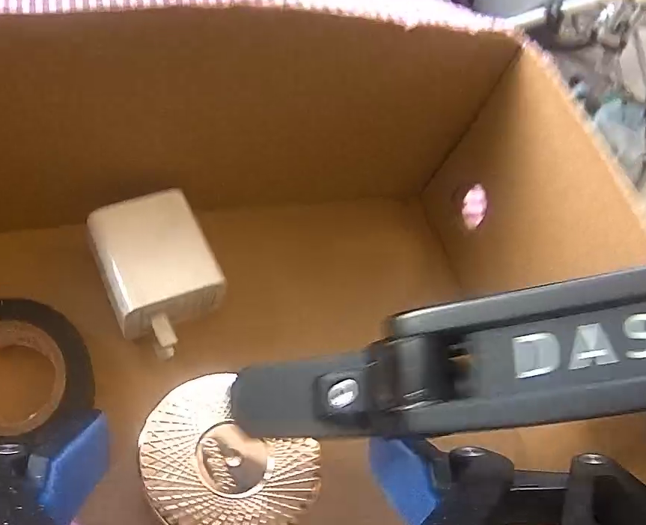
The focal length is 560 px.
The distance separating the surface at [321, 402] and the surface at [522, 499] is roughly 4.3 centimeters.
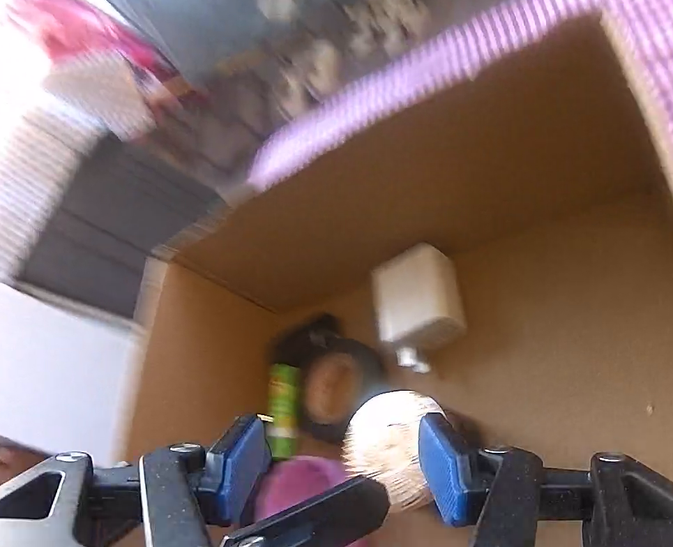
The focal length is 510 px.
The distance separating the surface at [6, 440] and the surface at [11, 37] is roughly 135.0 centimeters.
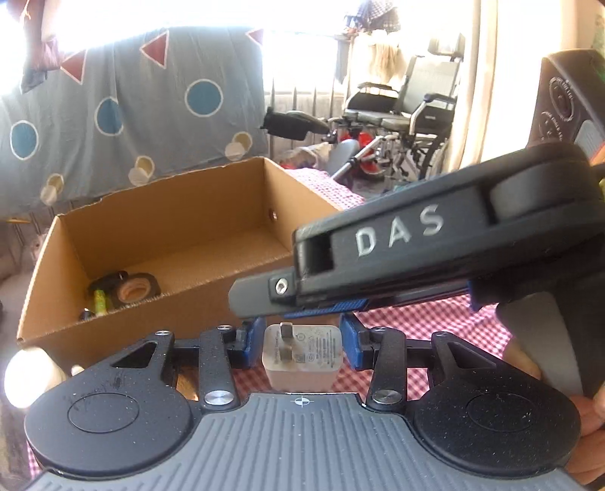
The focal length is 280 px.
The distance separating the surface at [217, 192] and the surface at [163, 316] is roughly 22.3 centimeters.
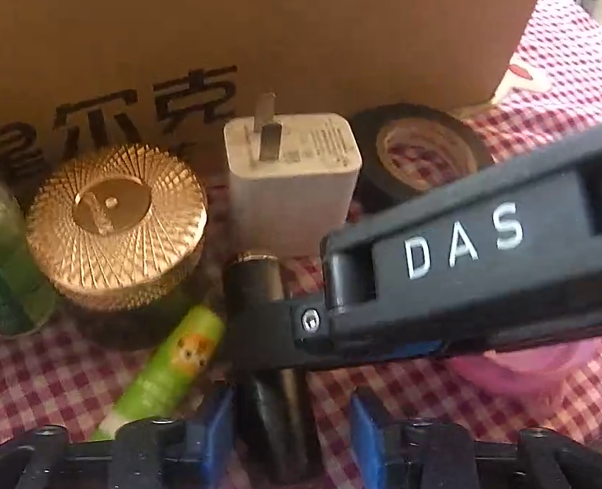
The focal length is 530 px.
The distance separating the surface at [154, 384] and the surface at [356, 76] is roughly 13.0 centimeters.
